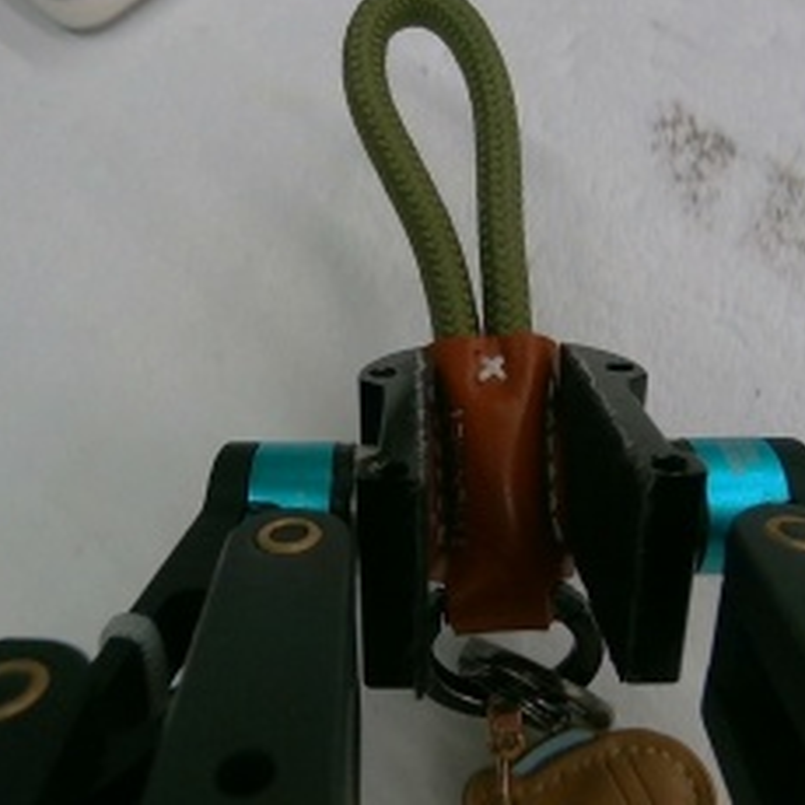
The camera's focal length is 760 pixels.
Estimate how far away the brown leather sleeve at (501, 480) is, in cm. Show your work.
Physical span ≈ 3.9 cm
Edge pixels: (494, 338), (509, 628)
Apparent span = √((509 - 494)² + (628 - 338)²) = 290 px
Distance from the camera = focal length · physical span / apparent span = 760 · 3.9 / 290 = 10.2 cm
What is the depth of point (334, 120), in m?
0.169
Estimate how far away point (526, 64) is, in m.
0.171
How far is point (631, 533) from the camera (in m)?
0.078
